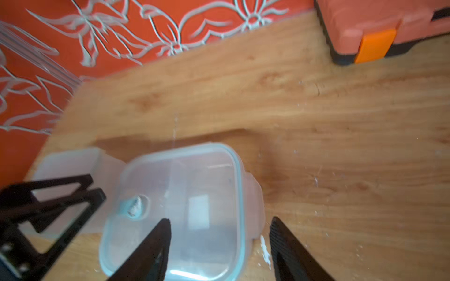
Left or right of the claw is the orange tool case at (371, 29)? Right.
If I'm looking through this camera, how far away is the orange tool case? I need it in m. 0.206 meters or so.
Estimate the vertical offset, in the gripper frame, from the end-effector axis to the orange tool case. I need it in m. 0.113 meters up in the wrist view.
